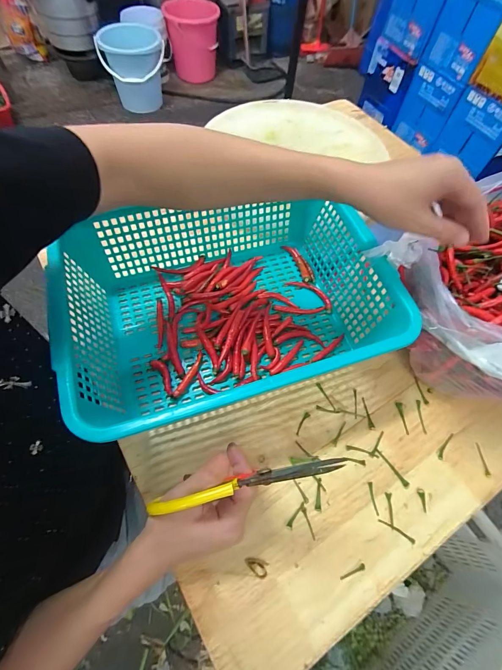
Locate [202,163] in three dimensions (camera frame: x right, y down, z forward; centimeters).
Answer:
(-4.7, -16.4, 30.7)

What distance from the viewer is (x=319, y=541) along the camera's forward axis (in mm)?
355

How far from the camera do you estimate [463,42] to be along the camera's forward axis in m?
1.065

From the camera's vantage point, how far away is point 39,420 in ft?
1.155

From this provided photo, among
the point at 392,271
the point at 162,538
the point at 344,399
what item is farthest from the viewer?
the point at 344,399

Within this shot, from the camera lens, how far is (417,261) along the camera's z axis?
39.9cm

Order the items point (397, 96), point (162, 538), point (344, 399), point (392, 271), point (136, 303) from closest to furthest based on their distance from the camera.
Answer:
point (162, 538) < point (392, 271) < point (344, 399) < point (136, 303) < point (397, 96)

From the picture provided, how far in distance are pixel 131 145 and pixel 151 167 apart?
0.078ft

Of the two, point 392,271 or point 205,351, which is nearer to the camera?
point 392,271

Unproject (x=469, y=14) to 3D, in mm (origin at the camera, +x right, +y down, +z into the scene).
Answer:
(698, -1025, 1031)

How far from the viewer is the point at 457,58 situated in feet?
3.605

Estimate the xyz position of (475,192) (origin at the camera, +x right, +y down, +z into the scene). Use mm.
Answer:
(217, -137, 311)

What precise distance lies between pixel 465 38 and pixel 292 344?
132.2cm

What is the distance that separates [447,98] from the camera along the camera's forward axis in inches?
46.17

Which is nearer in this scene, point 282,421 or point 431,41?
point 282,421

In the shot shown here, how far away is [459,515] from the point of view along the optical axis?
1.224 feet

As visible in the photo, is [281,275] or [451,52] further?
[451,52]

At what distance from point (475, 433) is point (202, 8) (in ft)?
8.895

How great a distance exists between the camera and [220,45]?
6.901ft

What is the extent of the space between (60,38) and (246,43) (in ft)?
3.686

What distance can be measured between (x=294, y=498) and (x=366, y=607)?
11.9 centimetres

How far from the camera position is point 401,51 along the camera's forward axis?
1.243 m

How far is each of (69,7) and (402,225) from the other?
2.521 m
